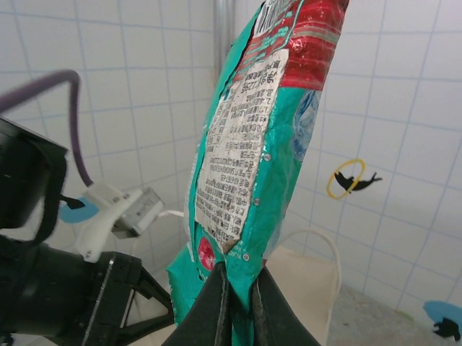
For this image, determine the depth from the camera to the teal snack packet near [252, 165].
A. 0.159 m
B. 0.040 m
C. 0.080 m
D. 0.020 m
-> C
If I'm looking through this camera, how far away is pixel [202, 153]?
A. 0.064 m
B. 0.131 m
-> B
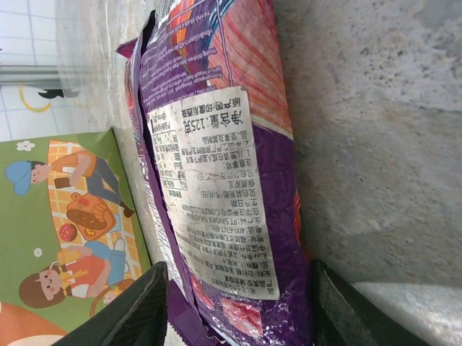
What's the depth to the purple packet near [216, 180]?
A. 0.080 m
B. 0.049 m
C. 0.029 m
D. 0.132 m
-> A
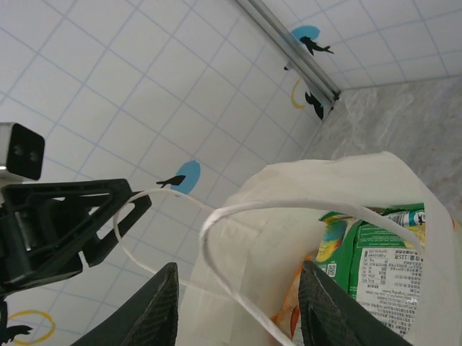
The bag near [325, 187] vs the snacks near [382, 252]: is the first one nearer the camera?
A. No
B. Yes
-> A
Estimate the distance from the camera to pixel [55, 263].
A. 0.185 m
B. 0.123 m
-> A
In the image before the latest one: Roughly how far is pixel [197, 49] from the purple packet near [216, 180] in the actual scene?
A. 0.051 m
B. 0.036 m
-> B
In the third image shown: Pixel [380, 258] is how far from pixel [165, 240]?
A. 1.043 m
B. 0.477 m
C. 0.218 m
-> B
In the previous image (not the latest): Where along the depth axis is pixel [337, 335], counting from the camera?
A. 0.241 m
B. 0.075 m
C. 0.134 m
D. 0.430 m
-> B
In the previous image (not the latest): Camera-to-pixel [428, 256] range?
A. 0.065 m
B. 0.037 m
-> A
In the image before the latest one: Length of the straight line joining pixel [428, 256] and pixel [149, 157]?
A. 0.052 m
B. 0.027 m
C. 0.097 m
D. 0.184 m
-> C
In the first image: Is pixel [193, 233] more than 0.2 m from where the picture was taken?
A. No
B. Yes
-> A
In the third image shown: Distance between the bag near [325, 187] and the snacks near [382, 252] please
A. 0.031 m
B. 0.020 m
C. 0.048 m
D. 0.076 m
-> D
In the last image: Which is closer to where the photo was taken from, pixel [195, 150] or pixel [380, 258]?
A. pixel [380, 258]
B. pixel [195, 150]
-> A
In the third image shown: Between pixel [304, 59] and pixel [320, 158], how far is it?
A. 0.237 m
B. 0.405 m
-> A
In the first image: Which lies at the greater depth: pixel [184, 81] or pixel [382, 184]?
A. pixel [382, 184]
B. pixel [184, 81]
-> B
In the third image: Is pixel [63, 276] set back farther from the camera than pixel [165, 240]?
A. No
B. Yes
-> A
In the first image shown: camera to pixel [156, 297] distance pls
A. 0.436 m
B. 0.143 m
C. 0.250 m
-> C
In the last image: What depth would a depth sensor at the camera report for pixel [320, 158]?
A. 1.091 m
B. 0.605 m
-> B
